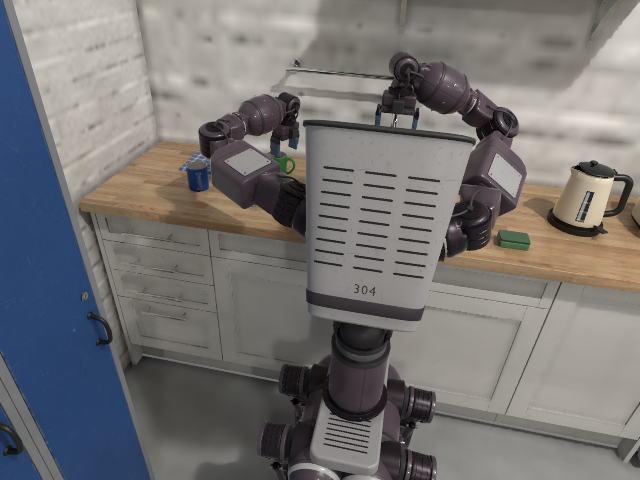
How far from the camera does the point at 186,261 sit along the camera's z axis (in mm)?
1748

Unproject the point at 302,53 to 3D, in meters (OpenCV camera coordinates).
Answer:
(-0.070, -0.743, 1.800)

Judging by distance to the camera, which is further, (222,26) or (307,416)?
(222,26)

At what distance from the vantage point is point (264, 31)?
5.854 ft

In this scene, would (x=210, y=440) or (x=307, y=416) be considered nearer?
(x=307, y=416)

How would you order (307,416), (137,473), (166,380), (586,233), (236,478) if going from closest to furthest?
(307,416)
(137,473)
(586,233)
(236,478)
(166,380)

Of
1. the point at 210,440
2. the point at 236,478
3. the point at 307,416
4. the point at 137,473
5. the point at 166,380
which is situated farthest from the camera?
the point at 166,380

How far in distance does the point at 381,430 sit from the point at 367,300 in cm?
52.1

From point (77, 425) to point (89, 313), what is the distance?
0.282 m

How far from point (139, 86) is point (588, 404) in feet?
7.280

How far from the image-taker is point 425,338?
1.713 meters

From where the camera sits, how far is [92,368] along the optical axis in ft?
3.724

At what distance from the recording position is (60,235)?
37.67 inches

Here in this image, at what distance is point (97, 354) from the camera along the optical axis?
1.147 meters

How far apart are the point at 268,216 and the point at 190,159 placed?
0.587 meters

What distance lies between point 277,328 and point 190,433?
0.575 m

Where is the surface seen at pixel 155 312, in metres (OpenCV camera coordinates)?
(-0.703, 0.310, 1.931)

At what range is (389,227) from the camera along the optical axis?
35.44 inches

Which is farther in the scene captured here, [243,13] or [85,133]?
[243,13]

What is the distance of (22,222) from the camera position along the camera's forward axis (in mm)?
853

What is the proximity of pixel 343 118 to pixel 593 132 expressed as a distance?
97.4cm

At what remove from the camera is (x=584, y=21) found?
155.5 centimetres

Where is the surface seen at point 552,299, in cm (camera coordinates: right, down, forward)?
(77.1, 19.7, 149.8)
